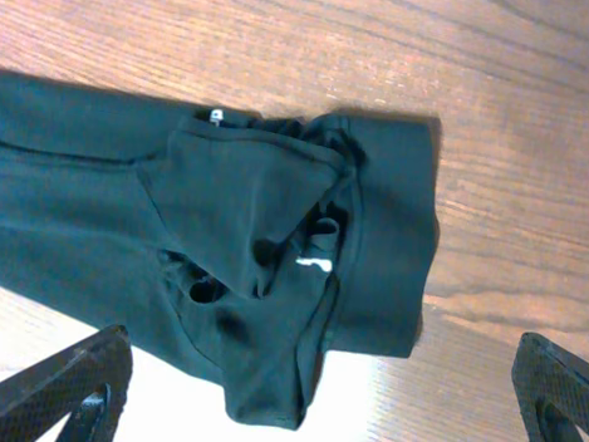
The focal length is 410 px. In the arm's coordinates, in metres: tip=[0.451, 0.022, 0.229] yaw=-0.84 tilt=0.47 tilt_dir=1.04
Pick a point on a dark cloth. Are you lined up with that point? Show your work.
Dark cloth: at (163, 220)
Where the gripper would land: (368, 265)
Gap right in the picture: about -0.161 m
Gap up in the picture: about 0.034 m
Picture right, in the arm's axes = (cos(yaw), sin(yaw)) = (cos(-0.84), sin(-0.84)) = (0.667, -0.745)
Picture up, in the arm's axes = (-sin(yaw), cos(yaw)) = (0.745, 0.667)
Move = gap right * picture right + gap up * picture up = -0.161 * (0.667, -0.745) + 0.034 * (0.745, 0.667) = (-0.082, 0.143) m
Target = tip + move = (0.451, 0.022) + (-0.082, 0.143) = (0.369, 0.165) m
Distance to move = sqrt((-0.082)^2 + 0.143^2) = 0.165 m
Lined up (within 0.02 m)? 0.165 >= 0.02, so no
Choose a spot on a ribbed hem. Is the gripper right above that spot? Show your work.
Ribbed hem: at (389, 249)
Where the gripper would land: (368, 265)
Gap right in the picture: about 0.016 m
Gap up in the picture: about 0.013 m
Picture right, in the arm's axes = (cos(yaw), sin(yaw)) = (cos(-0.84), sin(-0.84)) = (0.667, -0.745)
Picture up, in the arm's axes = (-sin(yaw), cos(yaw)) = (0.745, 0.667)
Move = gap right * picture right + gap up * picture up = 0.016 * (0.667, -0.745) + 0.013 * (0.745, 0.667) = (0.020, -0.003) m
Target = tip + move = (0.451, 0.022) + (0.020, -0.003) = (0.471, 0.019) m
Distance to move = sqrt(0.020^2 + (-0.003)^2) = 0.02022 m
Lined up (within 0.02 m)? 0.02022 >= 0.02, so no
